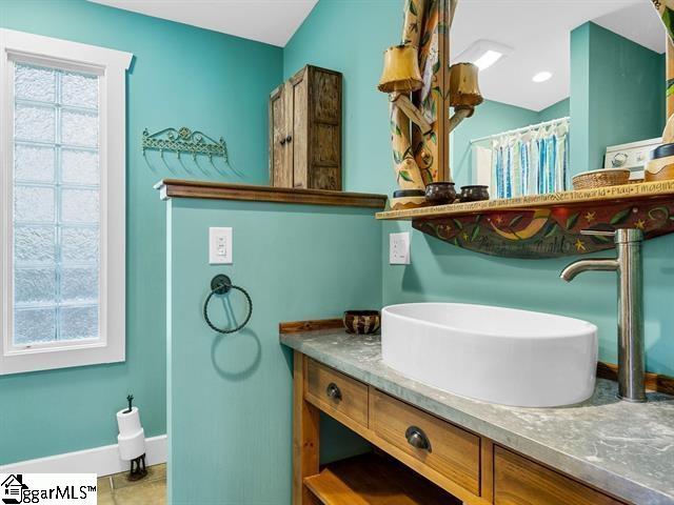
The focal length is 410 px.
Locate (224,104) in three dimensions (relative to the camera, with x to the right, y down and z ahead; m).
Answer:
(-0.71, -0.94, 2.60)

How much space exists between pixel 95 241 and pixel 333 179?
1.39m

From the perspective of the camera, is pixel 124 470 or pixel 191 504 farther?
pixel 124 470

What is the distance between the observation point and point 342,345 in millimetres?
1310

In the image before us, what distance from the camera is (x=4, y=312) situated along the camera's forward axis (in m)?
2.08

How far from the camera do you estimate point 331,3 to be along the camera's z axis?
7.00 ft

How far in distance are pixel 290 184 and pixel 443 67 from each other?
1137mm

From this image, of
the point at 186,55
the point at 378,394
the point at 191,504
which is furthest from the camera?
the point at 186,55

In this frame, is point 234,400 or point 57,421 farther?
point 57,421

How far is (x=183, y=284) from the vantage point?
1.34 meters

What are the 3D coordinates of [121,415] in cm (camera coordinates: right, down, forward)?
(-116, 88, 220)

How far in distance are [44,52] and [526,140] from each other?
2.40 m

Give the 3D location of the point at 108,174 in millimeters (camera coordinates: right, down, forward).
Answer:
(-1267, -436, 2270)

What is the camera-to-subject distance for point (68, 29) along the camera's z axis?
2.20 meters

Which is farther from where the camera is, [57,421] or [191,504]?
[57,421]

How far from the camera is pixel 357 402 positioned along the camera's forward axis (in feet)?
3.74

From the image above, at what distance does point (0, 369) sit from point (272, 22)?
7.92ft

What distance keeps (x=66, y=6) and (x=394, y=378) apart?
2.57 metres

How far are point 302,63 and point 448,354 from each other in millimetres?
2180

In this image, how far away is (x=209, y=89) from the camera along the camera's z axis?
2547 mm

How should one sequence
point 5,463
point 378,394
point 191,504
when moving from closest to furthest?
point 378,394 → point 191,504 → point 5,463

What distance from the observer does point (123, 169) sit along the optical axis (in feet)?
7.55

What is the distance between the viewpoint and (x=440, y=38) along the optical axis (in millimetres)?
1340
